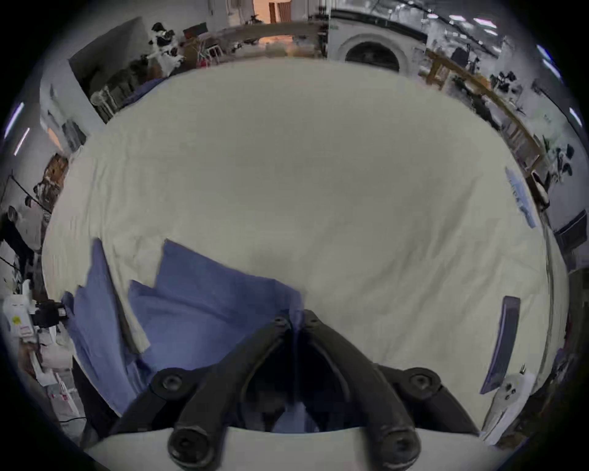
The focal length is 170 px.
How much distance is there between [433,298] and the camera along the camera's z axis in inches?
5.66

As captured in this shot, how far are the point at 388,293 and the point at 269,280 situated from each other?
4.62 inches

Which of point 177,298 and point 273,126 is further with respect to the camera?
point 273,126

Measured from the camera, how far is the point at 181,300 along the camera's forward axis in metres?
0.14

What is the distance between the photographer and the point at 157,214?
19.4 cm

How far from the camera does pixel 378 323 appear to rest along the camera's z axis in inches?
5.62

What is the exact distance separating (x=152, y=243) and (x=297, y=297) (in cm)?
19.6

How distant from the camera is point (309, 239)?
0.572 ft

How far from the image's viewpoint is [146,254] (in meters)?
0.17

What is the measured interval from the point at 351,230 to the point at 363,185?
62mm

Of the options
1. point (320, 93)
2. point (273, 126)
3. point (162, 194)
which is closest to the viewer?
point (162, 194)

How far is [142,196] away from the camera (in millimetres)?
207

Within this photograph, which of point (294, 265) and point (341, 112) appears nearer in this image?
point (294, 265)

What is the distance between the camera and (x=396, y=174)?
19.9cm

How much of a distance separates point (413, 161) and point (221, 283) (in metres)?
0.29

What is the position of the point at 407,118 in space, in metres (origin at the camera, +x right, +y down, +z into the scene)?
(0.231, -0.239, 0.253)

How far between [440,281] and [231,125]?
0.38 metres

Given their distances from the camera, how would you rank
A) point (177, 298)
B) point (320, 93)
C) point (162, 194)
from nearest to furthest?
point (177, 298)
point (162, 194)
point (320, 93)

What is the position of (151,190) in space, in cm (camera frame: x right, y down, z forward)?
(-22.6, -7.1, 21.0)

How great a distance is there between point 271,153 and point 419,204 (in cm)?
20.6

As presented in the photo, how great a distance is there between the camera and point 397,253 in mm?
164

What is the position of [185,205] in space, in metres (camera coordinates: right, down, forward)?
(-0.142, -0.039, 0.196)

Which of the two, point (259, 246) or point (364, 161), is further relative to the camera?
point (364, 161)
